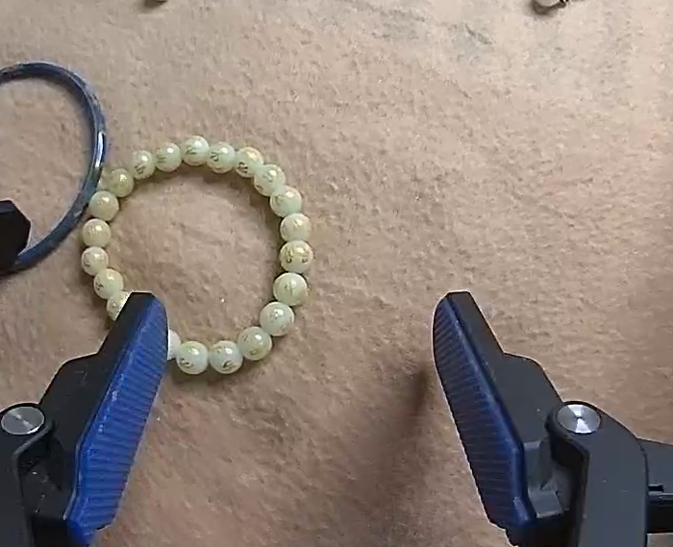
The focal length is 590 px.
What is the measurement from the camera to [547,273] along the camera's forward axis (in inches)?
5.49

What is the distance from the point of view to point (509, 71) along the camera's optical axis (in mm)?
154

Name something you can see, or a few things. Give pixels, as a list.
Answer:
- pale green bead bracelet [196, 252]

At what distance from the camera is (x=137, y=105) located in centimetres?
15.7

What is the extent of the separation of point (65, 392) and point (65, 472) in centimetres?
1.8

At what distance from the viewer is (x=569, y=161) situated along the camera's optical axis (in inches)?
5.75

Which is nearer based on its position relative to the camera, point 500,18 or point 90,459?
point 90,459

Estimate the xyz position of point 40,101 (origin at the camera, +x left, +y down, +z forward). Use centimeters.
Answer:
(9.1, -5.0, 16.0)

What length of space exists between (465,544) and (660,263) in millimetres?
84

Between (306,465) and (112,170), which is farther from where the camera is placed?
(112,170)

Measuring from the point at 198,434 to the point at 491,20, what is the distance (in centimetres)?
13.8

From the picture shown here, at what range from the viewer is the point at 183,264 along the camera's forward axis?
144mm

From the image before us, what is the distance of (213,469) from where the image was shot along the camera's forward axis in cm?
13.3

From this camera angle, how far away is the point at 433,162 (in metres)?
0.15

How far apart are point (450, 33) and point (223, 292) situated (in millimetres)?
96

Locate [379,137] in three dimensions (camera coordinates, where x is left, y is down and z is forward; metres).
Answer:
(-0.011, -0.035, 0.150)

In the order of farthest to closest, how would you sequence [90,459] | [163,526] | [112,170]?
[112,170]
[163,526]
[90,459]

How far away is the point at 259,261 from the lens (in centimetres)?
14.4
